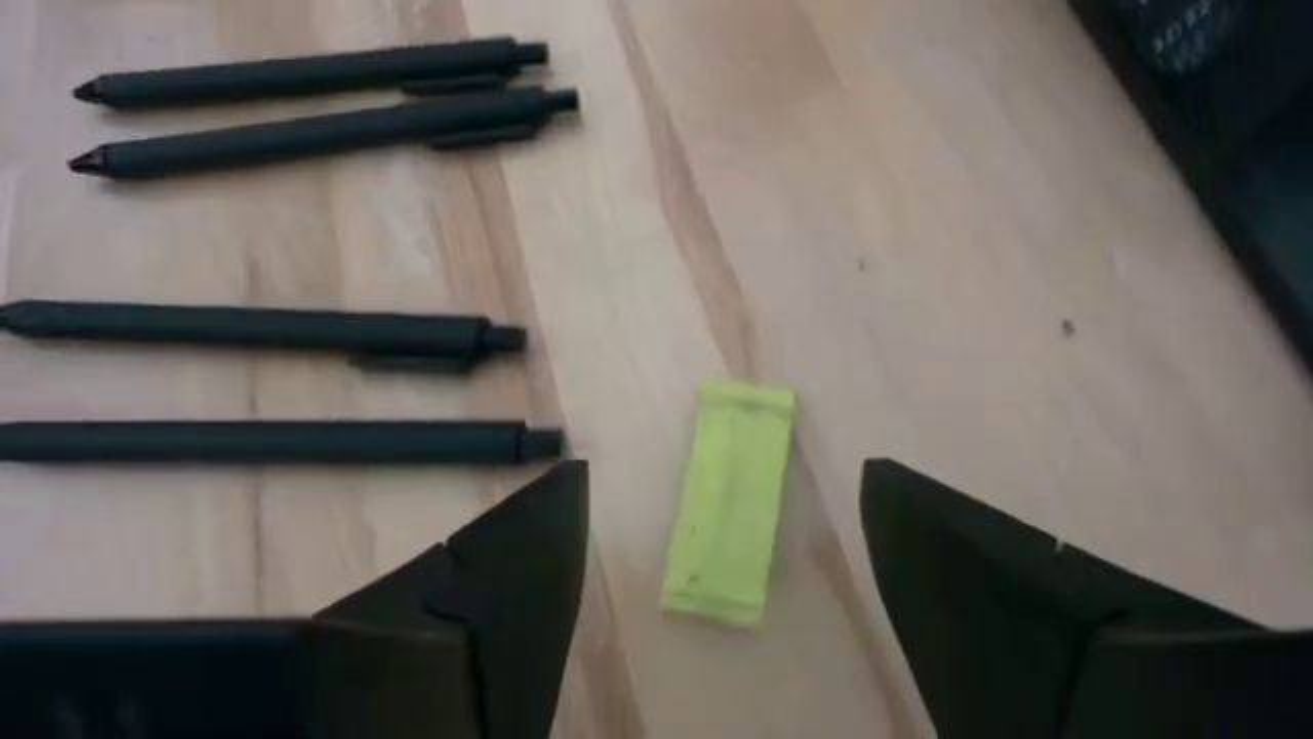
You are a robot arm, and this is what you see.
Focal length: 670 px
Measured along its longest side, the yellow-green eraser at pixel (723, 542) is about 5 centimeters.
The estimated width of the yellow-green eraser at pixel (723, 542) is 2 centimeters.
